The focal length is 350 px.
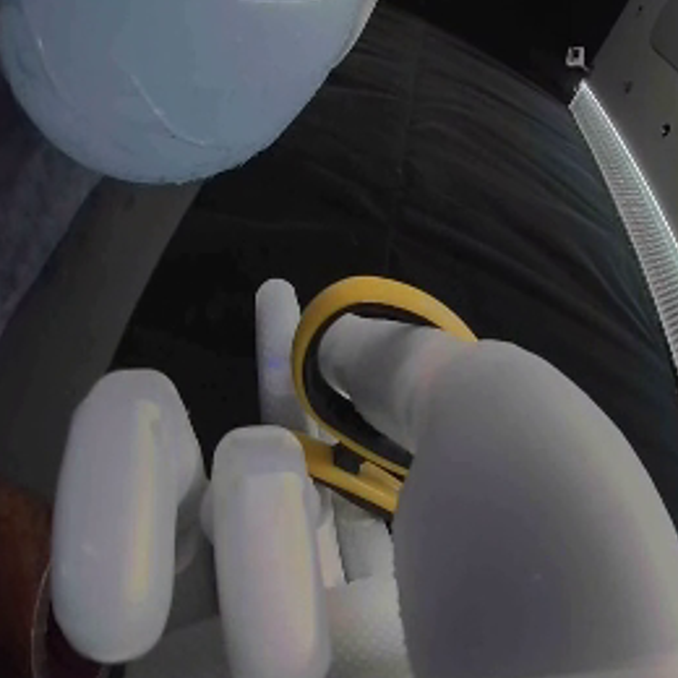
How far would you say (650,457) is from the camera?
825mm

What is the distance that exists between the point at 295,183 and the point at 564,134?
1917mm

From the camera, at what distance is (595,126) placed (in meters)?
1.859

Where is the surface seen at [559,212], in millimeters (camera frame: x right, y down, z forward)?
(940, -484, 1324)

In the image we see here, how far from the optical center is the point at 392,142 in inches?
47.34

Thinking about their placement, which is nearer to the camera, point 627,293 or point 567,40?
point 627,293

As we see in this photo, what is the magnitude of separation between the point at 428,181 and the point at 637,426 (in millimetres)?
989

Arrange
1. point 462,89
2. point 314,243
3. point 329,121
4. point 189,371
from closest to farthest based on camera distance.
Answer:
point 189,371, point 314,243, point 329,121, point 462,89

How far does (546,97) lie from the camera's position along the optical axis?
213.7cm

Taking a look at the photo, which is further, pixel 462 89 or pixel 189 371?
pixel 462 89

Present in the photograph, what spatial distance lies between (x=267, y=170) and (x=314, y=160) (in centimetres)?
15.0

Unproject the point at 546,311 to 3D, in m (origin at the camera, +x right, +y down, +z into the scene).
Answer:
(0.658, -0.089, 1.001)

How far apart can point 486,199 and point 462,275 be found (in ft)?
1.292

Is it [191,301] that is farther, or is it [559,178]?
[559,178]

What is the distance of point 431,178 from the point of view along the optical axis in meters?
1.153

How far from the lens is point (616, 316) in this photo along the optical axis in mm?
1110

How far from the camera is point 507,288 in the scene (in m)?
0.998

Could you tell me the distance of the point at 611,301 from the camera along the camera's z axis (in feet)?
3.753

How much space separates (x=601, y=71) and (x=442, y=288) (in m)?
2.402

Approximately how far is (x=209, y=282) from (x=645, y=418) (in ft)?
4.545

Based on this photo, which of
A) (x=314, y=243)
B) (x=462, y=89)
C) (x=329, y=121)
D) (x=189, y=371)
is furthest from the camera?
(x=462, y=89)

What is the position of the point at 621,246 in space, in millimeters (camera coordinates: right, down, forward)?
(1397, -440, 1391)

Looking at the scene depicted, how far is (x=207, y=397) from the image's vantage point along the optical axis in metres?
0.646
